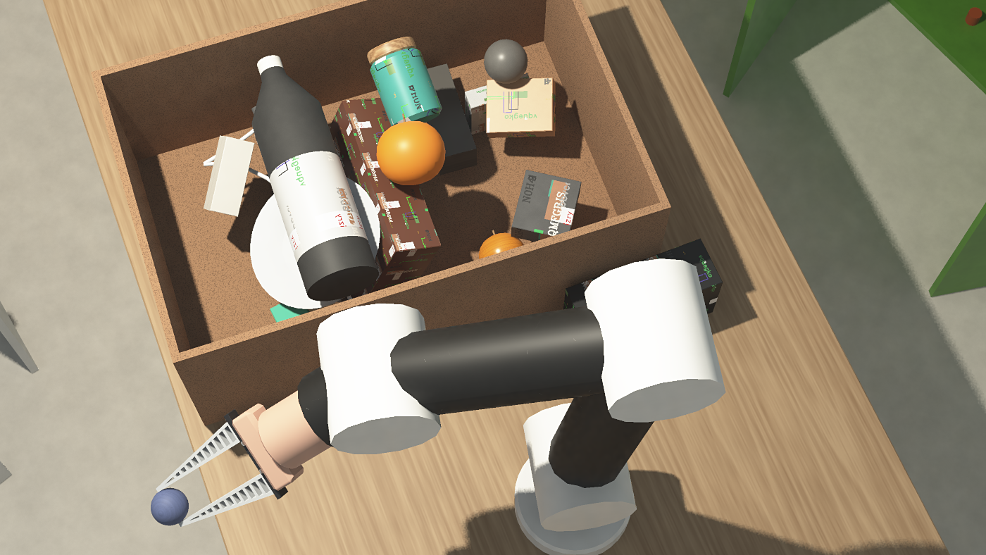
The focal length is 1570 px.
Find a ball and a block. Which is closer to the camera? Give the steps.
Ball: pixel (169, 506), depth: about 165.4 cm
Block: pixel (229, 175), depth: about 195.1 cm
Comparison: 165.4 < 195.1
Closer to the camera: ball
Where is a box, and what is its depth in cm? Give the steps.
Position in the image: (520, 108)
Edge pixels: (487, 108), (554, 106)
Span in the image = sqrt((554 - 487)^2 + (108 - 106)^2) = 67 px
True span: about 8.8 cm
Distance from the camera = focal length * true span / span in the image = 1570 * 8.8 / 67 = 206.2 cm
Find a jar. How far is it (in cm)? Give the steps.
Position in the image: (403, 82)
Edge pixels: (387, 41), (418, 120)
Span in the image = sqrt((418 - 387)^2 + (120 - 41)^2) = 85 px
True span: about 10.4 cm
Distance from the camera = focal length * true span / span in the image = 1570 * 10.4 / 85 = 192.1 cm
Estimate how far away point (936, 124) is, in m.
3.18
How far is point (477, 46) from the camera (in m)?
2.14
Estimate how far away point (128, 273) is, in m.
3.03
